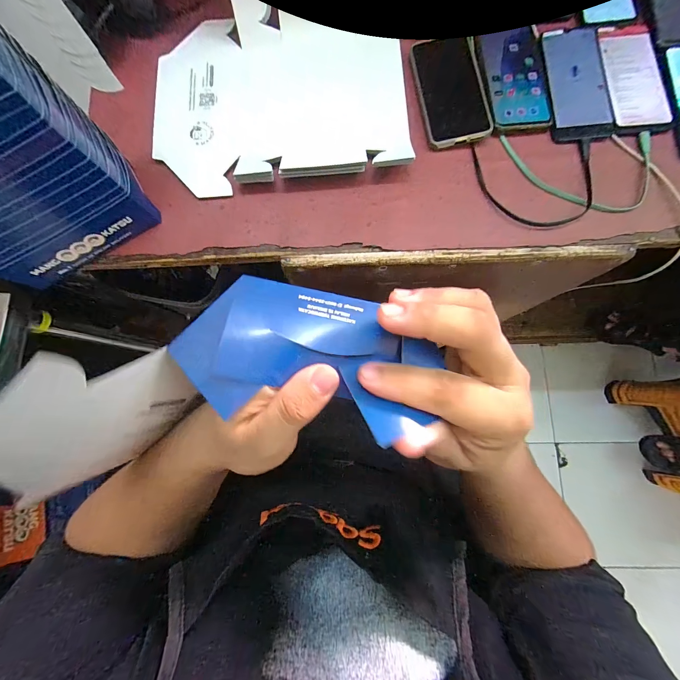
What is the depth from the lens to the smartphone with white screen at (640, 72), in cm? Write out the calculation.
Edge pixels: (622, 29), (646, 129)
Real size across the line of sight ≈ 13.5 cm
Size in pixels = √((646 − 622)² + (129 − 29)²) = 103 px
Focal length ≈ 290 px
Distance from the camera = focal length × real size ÷ size in pixels = 290 × 13.5 ÷ 103 = 38.0 cm
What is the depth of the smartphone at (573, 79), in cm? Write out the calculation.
Edge pixels: (571, 29), (584, 139)
Real size across the line of sight ≈ 14.7 cm
Size in pixels = √((584 − 571)² + (139 − 29)²) = 111 px
Distance from the camera = focal length × real size ÷ size in pixels = 290 × 14.7 ÷ 111 = 38.4 cm
